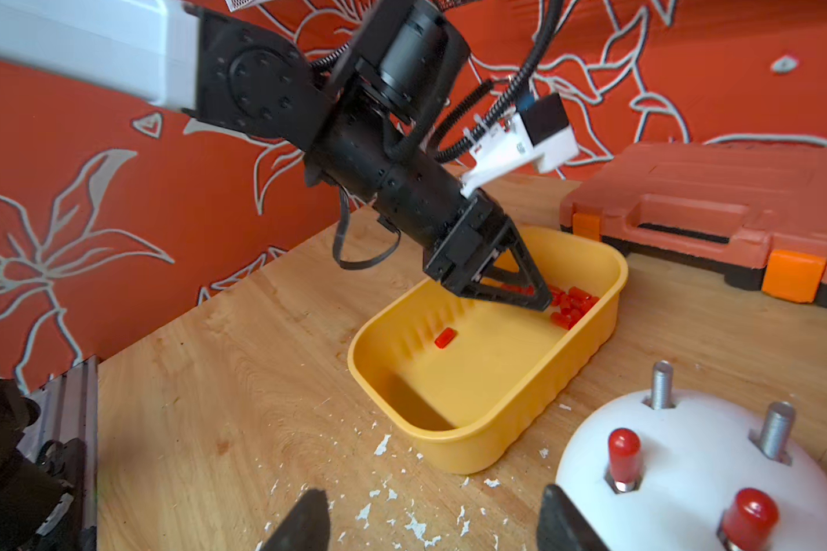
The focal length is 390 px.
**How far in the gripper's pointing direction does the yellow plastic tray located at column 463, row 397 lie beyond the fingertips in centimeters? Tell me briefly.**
21.6 cm more.

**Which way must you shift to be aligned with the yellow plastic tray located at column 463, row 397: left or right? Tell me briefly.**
Pretty sure it's right.

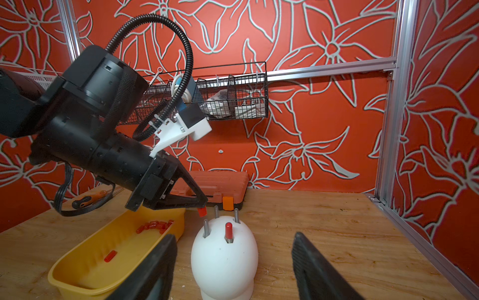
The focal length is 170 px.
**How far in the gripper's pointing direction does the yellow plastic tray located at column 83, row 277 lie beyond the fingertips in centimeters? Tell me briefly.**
12.9 cm more.

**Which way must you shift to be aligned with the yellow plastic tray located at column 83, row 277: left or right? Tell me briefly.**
Pretty sure it's left.

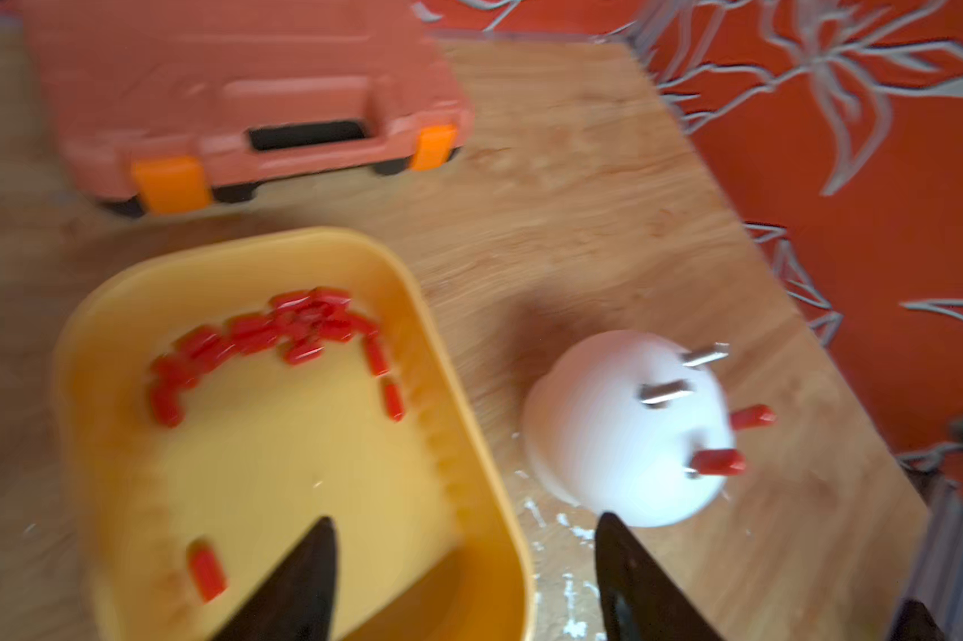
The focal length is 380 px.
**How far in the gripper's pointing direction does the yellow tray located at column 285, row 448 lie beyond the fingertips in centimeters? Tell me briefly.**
11.2 cm more.

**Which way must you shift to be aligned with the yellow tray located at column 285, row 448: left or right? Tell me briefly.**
Pretty sure it's left.

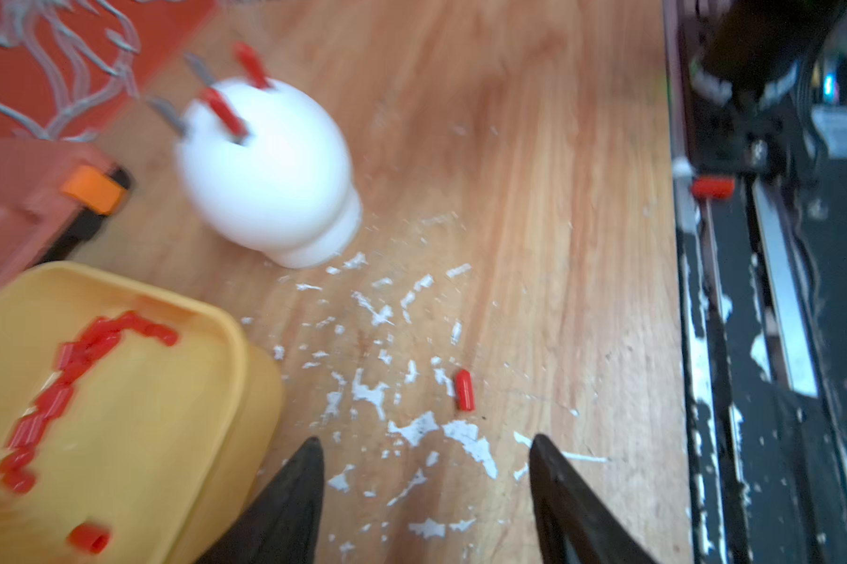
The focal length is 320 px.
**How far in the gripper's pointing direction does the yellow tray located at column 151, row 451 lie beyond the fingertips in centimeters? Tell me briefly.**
8.8 cm more.

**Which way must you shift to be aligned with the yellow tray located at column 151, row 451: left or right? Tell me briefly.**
Pretty sure it's left.

